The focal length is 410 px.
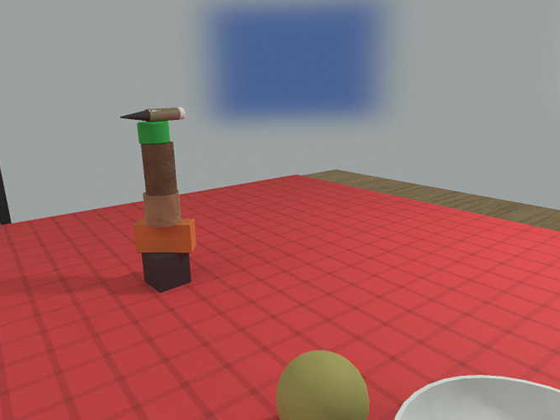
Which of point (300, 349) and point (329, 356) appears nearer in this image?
point (329, 356)

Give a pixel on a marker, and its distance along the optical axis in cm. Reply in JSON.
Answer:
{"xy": [157, 114], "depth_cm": 49.2}

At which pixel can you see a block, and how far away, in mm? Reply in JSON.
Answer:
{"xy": [165, 237], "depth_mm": 532}

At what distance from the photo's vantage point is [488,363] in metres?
0.391

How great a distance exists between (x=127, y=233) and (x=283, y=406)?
565 millimetres

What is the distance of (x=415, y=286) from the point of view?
54.4 cm

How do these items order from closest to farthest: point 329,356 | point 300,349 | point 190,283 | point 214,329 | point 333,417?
point 333,417, point 329,356, point 300,349, point 214,329, point 190,283

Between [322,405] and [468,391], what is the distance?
0.399ft

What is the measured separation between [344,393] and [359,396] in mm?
13

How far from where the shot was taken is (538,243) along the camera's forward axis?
2.256 ft

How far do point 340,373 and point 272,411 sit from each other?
87mm

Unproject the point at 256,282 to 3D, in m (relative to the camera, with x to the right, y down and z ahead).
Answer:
(-0.033, 0.099, 0.558)

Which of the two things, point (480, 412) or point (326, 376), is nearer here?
point (326, 376)

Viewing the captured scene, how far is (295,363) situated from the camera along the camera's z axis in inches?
11.60

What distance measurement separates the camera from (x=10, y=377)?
370 mm

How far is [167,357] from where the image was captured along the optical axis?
1.306 feet

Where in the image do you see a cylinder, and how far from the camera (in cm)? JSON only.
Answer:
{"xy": [159, 169], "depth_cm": 49.8}

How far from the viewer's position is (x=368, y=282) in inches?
21.81

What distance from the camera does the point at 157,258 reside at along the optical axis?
0.519m

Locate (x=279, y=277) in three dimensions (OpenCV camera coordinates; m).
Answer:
(-0.001, 0.095, 0.570)
